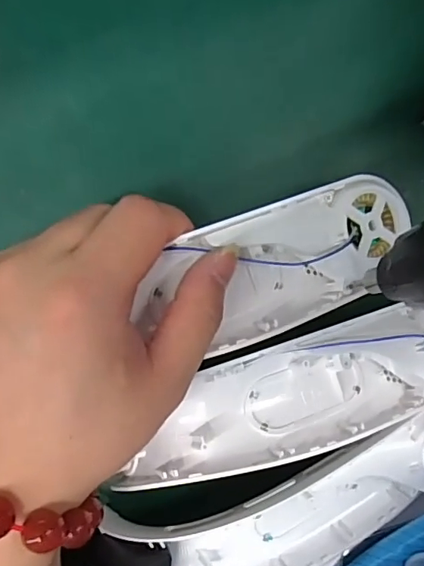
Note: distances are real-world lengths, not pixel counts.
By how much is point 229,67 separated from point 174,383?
0.152 m

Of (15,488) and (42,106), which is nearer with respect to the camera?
(15,488)

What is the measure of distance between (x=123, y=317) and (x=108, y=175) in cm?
9.7

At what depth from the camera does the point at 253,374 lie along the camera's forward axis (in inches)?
9.25

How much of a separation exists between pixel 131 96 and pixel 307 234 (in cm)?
10.4

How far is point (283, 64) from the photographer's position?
0.258 m

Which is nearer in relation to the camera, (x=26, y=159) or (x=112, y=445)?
(x=112, y=445)

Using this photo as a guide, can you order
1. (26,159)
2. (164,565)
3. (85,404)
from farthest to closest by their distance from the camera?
(26,159) > (164,565) > (85,404)

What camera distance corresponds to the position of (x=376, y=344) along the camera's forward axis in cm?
23.6

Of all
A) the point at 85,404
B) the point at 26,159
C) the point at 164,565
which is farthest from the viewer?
the point at 26,159

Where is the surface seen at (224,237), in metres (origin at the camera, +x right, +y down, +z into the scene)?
(0.006, -0.018, 0.222)

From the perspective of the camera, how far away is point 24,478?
176 millimetres

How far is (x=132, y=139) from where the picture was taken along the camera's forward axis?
0.259 metres

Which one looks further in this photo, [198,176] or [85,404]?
[198,176]

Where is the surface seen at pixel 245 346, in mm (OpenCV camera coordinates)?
(15, 28, 219)

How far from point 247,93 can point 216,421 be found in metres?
0.154

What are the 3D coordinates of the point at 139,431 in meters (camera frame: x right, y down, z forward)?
(-0.027, 0.056, 0.191)

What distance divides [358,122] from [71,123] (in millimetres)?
134

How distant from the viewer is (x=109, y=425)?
0.182m

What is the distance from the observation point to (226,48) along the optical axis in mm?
257

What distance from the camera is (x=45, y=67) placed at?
0.835ft

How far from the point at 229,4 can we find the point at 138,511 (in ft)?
0.837

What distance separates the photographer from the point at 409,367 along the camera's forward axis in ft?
0.764
